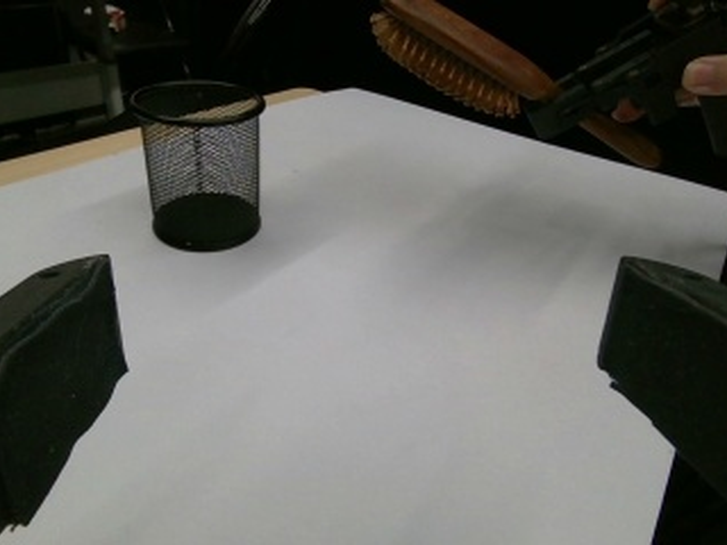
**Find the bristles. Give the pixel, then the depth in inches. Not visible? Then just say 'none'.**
(439, 62), 13.5in

